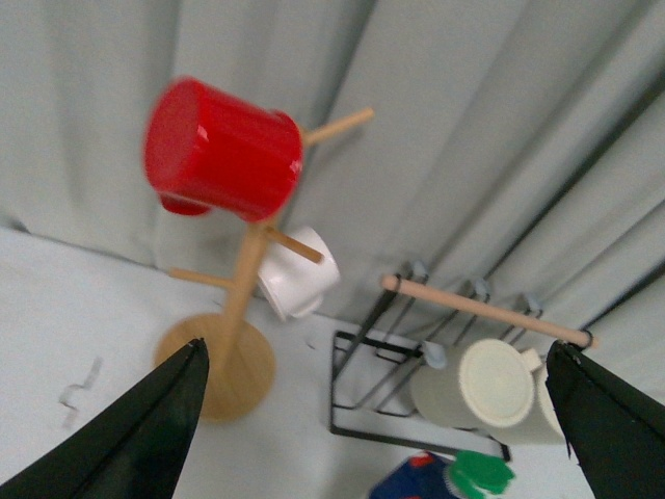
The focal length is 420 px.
[request] To carry the green cap @ (476, 472) over to the small white cup @ (294, 283), should the arm head toward the left side of the frame?
[reply] Yes.
[request] If a portrait-mode effect kept the foreground crisp and blurred the background, which of the green cap @ (476, 472) or the small white cup @ (294, 283) would end up sharper?
[reply] The green cap.
[request] A tight bounding box around the green cap @ (476, 472) must grow to also include the small white cup @ (294, 283). Which side edge has to be pushed outward, the left or right one?
[reply] Left.
[request] A helper must lay a rope straight from the camera to one object. Which requires the longest rope, the green cap @ (476, 472) or the small white cup @ (294, 283)?
[reply] The small white cup.
